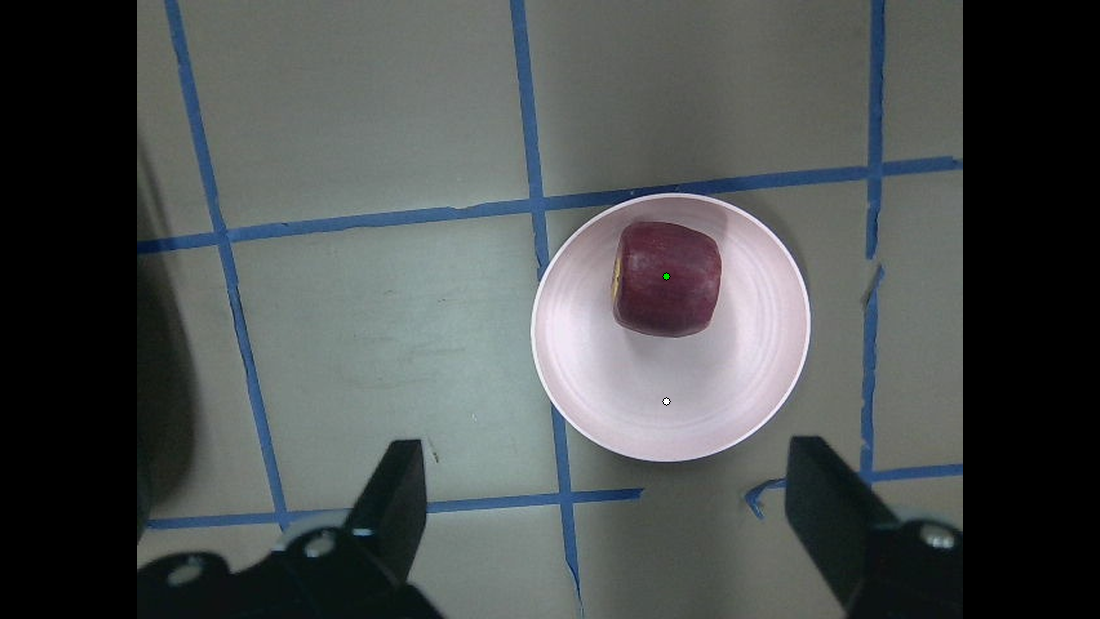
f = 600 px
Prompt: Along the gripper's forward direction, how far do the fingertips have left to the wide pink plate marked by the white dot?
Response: Roughly 29.2 centimeters.

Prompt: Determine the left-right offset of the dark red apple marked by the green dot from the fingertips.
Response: Right by 4.9 centimeters.

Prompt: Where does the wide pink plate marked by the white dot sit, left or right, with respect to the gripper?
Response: Right.

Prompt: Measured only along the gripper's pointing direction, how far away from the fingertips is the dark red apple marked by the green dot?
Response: Roughly 21.9 centimeters.

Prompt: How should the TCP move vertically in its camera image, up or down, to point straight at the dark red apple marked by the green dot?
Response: Up.

